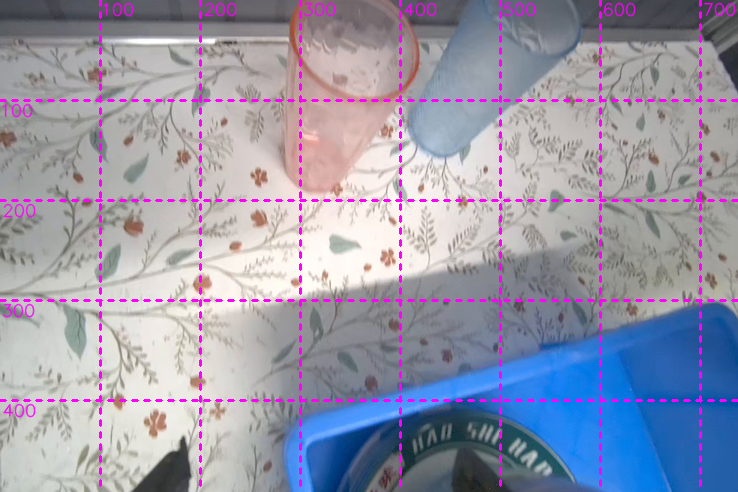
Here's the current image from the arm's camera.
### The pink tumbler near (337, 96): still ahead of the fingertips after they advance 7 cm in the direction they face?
Yes.

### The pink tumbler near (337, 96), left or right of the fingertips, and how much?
1.4 cm to the right.

